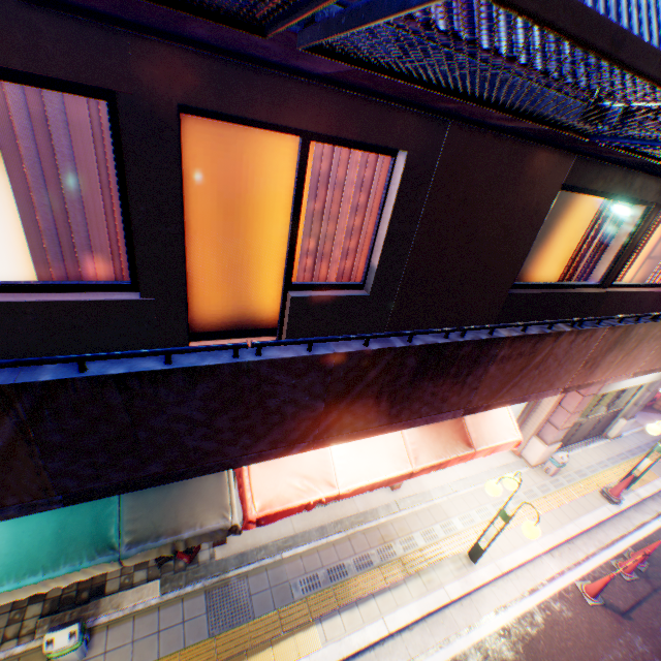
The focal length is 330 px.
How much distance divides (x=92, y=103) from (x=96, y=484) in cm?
291

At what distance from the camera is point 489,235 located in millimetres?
4492

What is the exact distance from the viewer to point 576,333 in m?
4.12

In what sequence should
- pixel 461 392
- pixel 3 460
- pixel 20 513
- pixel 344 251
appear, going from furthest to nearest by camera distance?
1. pixel 344 251
2. pixel 461 392
3. pixel 20 513
4. pixel 3 460

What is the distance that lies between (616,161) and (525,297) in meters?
2.16

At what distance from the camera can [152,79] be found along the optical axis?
238cm

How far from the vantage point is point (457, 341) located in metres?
3.24

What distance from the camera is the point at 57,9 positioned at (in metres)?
2.02

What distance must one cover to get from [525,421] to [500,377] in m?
6.41

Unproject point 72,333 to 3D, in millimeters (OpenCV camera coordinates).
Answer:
(-2406, 24, 3086)

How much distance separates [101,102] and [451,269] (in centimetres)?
409

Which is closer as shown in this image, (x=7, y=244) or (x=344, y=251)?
(x=7, y=244)

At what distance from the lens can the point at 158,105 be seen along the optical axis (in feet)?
8.10

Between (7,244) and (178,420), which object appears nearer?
(178,420)

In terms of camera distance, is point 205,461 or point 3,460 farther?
point 205,461

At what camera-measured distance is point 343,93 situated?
290cm

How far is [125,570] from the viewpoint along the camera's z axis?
5637 millimetres

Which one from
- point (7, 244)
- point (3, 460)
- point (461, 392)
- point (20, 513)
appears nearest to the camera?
point (3, 460)

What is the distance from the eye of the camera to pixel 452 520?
24.6 feet

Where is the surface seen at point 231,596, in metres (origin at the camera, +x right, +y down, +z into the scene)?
(-1.67, 4.49, 5.58)

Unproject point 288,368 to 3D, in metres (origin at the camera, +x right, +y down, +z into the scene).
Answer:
(-0.33, 0.29, 2.57)

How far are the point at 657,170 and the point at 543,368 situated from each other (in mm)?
3310

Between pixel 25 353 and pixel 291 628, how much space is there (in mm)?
5615
